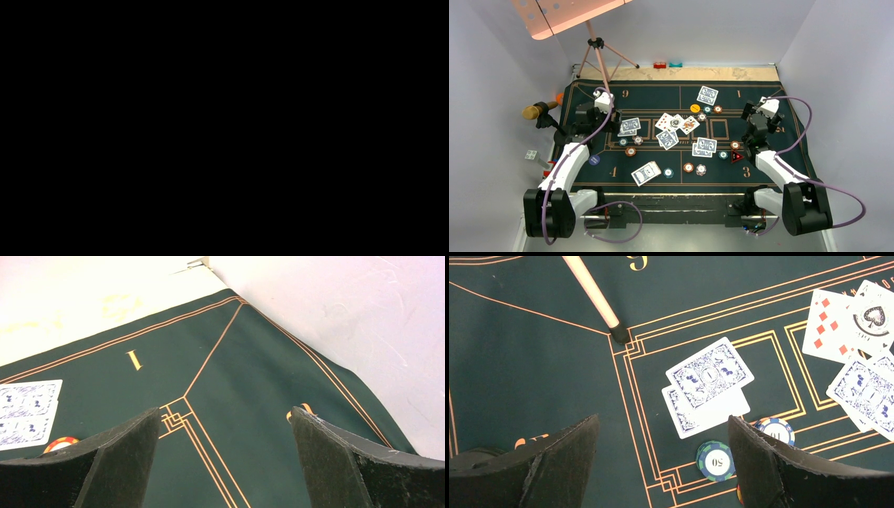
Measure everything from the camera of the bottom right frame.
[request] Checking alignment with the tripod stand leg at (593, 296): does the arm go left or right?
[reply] Left
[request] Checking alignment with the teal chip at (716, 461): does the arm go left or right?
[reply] Right
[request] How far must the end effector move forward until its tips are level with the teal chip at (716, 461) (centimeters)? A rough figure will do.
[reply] About 2 cm
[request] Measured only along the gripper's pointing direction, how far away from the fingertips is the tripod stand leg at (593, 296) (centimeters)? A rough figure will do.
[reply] About 14 cm
